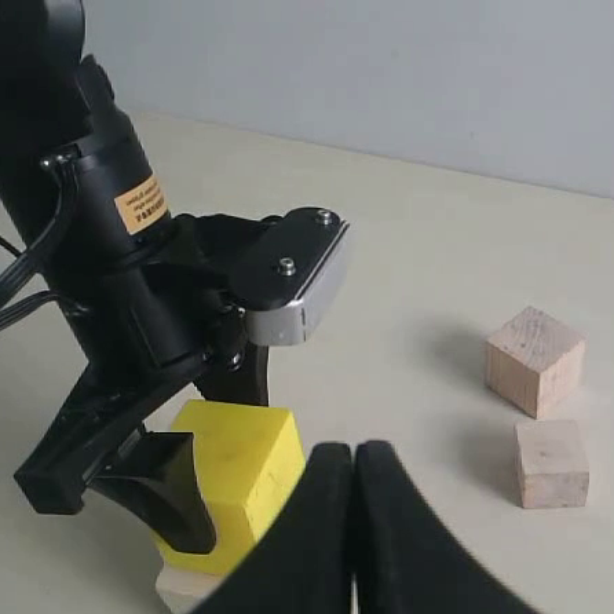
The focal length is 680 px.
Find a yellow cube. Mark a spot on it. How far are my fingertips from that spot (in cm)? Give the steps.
Where the fingertips would meet: at (353, 495), depth ≈ 12.0 cm
Yellow cube: at (247, 446), depth ≈ 35.0 cm
Ahead = object depth − fingertip depth = 35.0 − 12.0 = 23.0 cm
Right of the fingertips ≈ -5.2 cm
Down from the fingertips ≈ 3.9 cm
Total distance = √(ahead² + right² + down²) = √(23.0² + (-5.2)² + 3.9²) = 23.9 cm
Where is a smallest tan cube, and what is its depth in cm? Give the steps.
Position in the image: (554, 464)
Edge pixels: (551, 422), (554, 507)
Span in pixels = √((554 − 551)² + (507 − 422)²) = 85 px
Physical span ≈ 5.4 cm
Distance from the camera = focal length × physical span / span in pixels = 680 × 5.4 / 85 = 43.2 cm
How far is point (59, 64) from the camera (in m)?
0.26
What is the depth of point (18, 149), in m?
0.28
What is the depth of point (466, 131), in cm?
71.5
